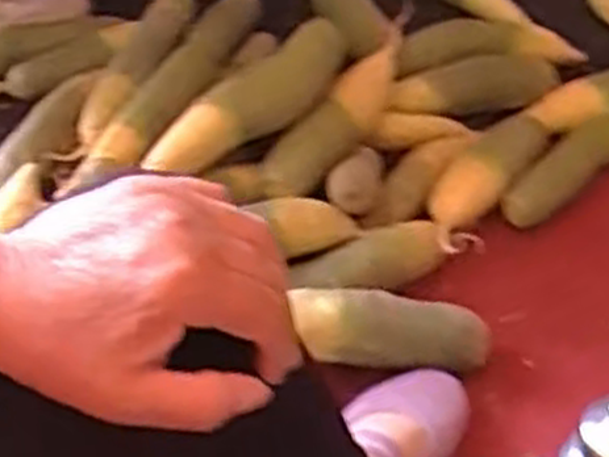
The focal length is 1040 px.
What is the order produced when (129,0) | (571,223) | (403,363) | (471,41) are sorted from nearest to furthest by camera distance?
(403,363) < (571,223) < (471,41) < (129,0)

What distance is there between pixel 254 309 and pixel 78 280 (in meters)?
0.068

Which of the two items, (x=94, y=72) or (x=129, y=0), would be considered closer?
(x=94, y=72)

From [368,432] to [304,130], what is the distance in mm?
295

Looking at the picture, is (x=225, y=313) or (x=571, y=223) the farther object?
(x=571, y=223)

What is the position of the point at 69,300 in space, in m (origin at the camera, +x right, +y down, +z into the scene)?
(-0.084, 0.026, 0.371)

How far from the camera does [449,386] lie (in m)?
0.890

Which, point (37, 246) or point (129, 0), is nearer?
point (37, 246)

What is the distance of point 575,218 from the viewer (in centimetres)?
102.0

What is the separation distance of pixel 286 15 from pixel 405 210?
470 mm

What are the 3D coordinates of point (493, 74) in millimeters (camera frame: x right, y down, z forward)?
(204, -167, 1115)

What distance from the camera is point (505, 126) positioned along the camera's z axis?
1.072 meters

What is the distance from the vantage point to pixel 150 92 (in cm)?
102.5

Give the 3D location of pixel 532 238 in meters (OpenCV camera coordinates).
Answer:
(0.219, 0.009, 1.003)

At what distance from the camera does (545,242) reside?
39.46 inches

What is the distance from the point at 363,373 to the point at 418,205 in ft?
0.599

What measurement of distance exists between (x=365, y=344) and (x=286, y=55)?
0.994 ft

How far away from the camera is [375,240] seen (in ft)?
3.178

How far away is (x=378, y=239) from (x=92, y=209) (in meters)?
0.589

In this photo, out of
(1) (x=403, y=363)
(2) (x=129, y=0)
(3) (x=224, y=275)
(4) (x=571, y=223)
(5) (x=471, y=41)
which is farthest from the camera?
(2) (x=129, y=0)

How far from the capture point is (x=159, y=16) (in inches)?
44.51

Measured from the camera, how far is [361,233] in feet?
3.177

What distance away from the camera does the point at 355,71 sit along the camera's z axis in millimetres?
1036
